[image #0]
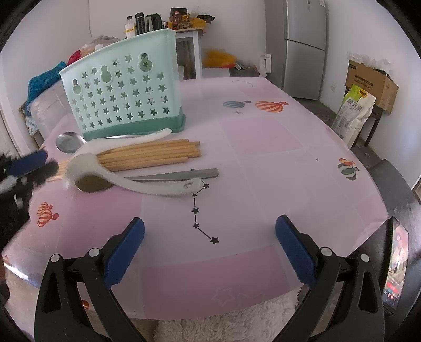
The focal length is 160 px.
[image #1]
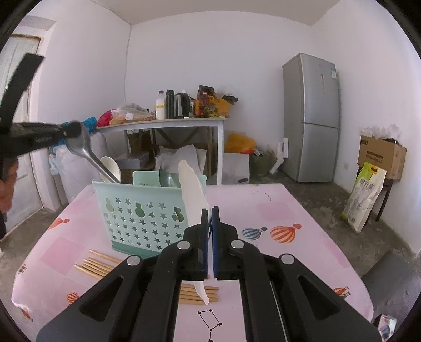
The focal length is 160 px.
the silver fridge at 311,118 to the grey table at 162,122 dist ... 1.61 metres
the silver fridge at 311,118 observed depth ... 1.54 metres
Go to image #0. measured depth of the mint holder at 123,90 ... 0.17 metres
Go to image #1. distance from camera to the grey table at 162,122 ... 1.03 metres
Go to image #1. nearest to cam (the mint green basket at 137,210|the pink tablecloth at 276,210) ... the mint green basket
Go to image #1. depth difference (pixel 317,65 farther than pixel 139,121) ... 0.28 metres
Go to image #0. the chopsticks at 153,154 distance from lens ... 0.18 metres
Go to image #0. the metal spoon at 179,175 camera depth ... 0.16 metres
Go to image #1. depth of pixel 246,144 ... 2.09 metres
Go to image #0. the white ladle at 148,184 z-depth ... 0.15 metres
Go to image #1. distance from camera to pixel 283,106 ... 2.05 metres
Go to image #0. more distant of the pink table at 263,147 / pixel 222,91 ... pixel 222,91
